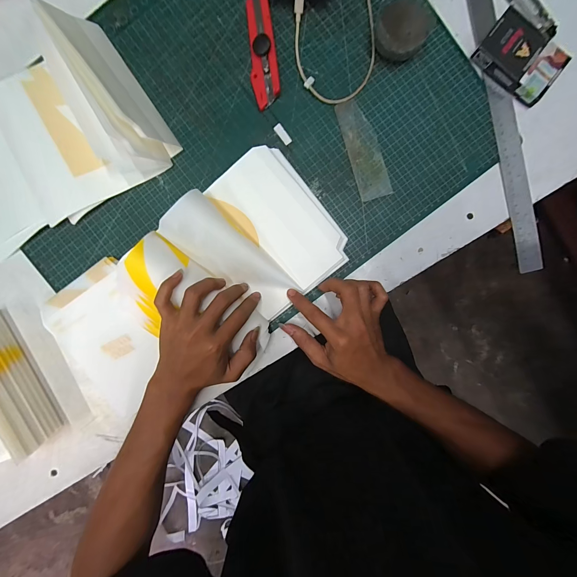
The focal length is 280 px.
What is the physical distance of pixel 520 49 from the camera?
1.097 ft

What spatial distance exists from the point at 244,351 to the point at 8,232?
1.117ft

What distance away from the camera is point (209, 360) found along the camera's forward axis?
0.298 meters

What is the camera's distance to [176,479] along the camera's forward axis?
1.084 m

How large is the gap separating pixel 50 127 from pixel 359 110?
385 millimetres

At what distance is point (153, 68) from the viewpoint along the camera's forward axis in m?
0.349

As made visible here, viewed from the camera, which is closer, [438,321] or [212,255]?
[212,255]

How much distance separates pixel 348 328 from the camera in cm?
31.3

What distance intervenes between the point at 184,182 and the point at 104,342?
22.8 cm

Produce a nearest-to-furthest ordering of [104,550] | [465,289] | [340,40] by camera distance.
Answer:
[104,550], [340,40], [465,289]

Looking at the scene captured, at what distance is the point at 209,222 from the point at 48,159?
0.231 m

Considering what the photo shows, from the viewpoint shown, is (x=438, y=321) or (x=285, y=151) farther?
(x=438, y=321)

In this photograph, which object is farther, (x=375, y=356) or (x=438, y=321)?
(x=438, y=321)

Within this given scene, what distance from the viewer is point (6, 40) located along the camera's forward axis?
1.158 ft

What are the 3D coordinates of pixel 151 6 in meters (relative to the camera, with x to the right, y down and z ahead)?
(-0.171, -0.351, 0.344)

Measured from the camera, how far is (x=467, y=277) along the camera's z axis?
1.039 m

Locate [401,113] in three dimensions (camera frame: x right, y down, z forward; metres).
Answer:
(0.144, -0.223, 0.351)

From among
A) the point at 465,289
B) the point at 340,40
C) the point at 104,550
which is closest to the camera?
the point at 104,550

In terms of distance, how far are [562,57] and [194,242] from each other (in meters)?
0.495

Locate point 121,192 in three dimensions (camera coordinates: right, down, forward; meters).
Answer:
(-0.212, -0.122, 0.350)

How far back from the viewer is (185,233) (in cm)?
31.4

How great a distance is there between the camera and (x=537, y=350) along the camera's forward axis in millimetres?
1146

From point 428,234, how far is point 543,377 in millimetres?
1329
